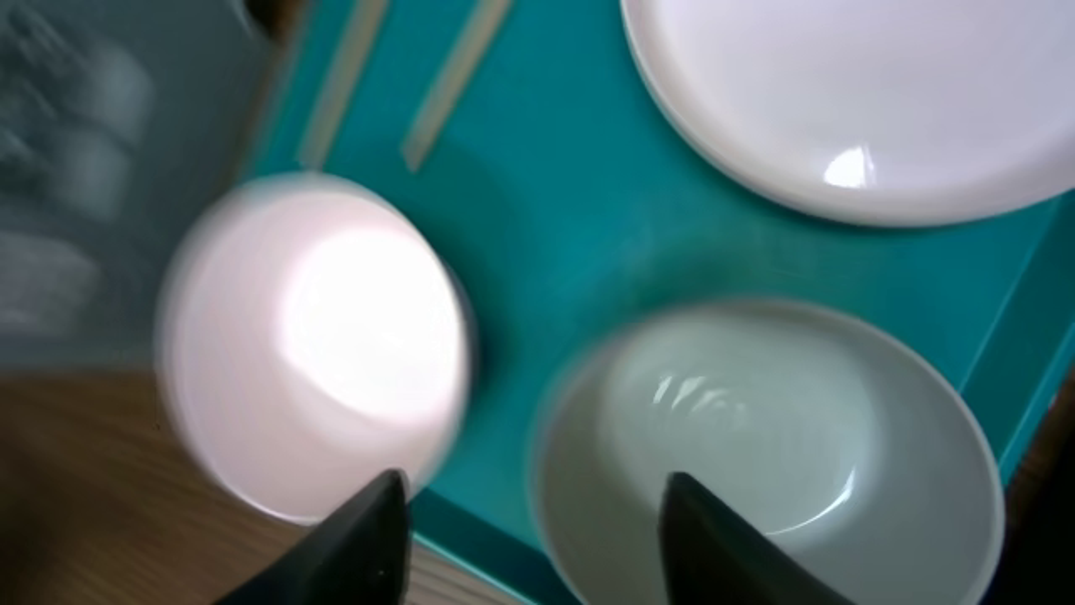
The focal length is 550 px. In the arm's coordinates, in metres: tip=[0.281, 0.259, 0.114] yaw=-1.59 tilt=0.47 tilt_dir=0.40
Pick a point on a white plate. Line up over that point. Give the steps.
White plate: at (879, 108)
Spot straight below the gripper: (591, 398)
Offset right in the picture ≈ 0.097 m
Offset up in the picture ≈ 0.101 m
Picture right, in the arm's axes = (cos(yaw), sin(yaw)) = (cos(-1.59), sin(-1.59)) = (-0.019, -1.000)
Picture up, in the arm's axes = (-sin(yaw), cos(yaw)) = (1.000, -0.019)
Move = offset right * picture right + offset up * picture up = 0.097 * (-0.019, -1.000) + 0.101 * (1.000, -0.019) = (0.099, -0.099) m
Goal = tip + move = (0.281, 0.259) + (0.099, -0.099) = (0.380, 0.160) m
Distance to move = sqrt(0.099^2 + (-0.099)^2) = 0.140 m
Lined up already (within 0.02 m)? 0.140 >= 0.02, so no
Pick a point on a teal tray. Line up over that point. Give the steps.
Teal tray: at (592, 229)
Spot straight below the gripper: (591, 398)
Offset right in the picture ≈ -0.002 m
Offset up in the picture ≈ 0.062 m
Picture right, in the arm's axes = (cos(yaw), sin(yaw)) = (cos(-1.59), sin(-1.59)) = (-0.019, -1.000)
Picture up, in the arm's axes = (-sin(yaw), cos(yaw)) = (1.000, -0.019)
Move = offset right * picture right + offset up * picture up = -0.002 * (-0.019, -1.000) + 0.062 * (1.000, -0.019) = (0.062, 0.001) m
Goal = tip + move = (0.281, 0.259) + (0.062, 0.001) = (0.343, 0.260) m
Distance to move = sqrt(0.062^2 + 0.001^2) = 0.062 m
Lined up already (within 0.02 m)? 0.062 >= 0.02, so no
